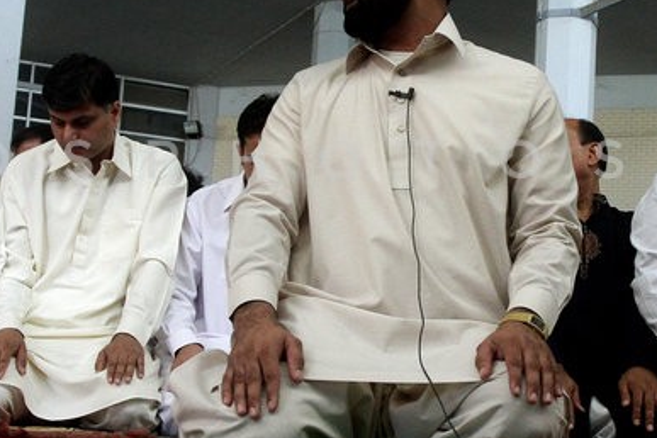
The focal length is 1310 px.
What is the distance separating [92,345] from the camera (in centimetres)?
392

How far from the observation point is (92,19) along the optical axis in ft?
47.5

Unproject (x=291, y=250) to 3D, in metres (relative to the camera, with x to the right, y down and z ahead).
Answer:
(-0.07, 0.06, 2.60)

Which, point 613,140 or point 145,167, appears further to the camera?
point 613,140

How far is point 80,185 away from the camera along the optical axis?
4059 millimetres

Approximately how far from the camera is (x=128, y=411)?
12.7ft

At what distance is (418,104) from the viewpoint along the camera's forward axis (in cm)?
255

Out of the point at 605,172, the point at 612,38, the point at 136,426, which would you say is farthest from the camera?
the point at 612,38

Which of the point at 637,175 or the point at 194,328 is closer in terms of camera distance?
the point at 194,328

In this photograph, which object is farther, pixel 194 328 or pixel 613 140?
pixel 613 140

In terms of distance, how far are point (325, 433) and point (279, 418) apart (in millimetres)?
94

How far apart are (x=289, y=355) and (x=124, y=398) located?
166 centimetres

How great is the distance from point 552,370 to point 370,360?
0.32 m

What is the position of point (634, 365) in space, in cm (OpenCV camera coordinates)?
(94, 45, 397)

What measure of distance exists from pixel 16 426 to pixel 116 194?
0.75 meters

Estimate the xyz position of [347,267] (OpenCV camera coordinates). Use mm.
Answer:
(36, 90, 2465)

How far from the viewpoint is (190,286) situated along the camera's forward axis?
4154mm

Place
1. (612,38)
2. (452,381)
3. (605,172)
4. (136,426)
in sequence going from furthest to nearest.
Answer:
(612,38)
(605,172)
(136,426)
(452,381)

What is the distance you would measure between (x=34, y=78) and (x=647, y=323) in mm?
13639

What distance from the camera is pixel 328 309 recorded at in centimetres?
239

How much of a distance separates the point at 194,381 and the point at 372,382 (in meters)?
0.34

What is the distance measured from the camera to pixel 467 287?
8.05 ft

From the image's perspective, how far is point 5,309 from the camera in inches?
149
